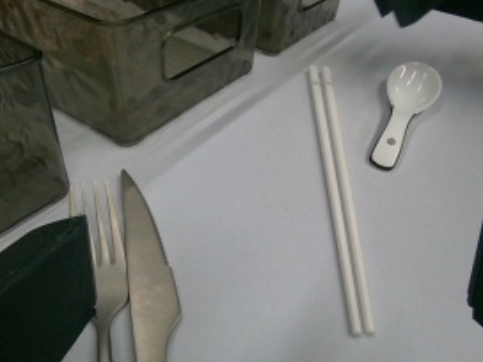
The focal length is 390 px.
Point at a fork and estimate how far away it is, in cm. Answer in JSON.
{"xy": [112, 288], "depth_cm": 17.3}
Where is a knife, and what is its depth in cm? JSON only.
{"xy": [153, 297], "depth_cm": 17.3}
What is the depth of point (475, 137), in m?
0.296
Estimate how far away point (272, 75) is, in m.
0.328
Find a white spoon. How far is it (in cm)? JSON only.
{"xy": [414, 84], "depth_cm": 31.6}
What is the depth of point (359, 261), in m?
0.200
